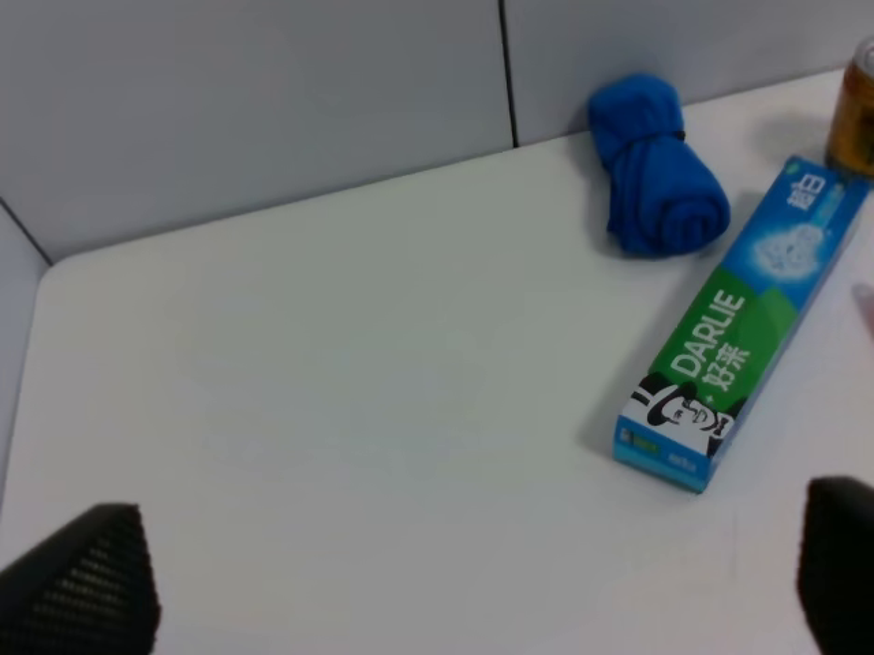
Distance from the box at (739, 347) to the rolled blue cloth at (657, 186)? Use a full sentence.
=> distance from the rolled blue cloth to the box is roughly 129 mm
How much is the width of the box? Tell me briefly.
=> The real width of the box is roughly 58 mm.
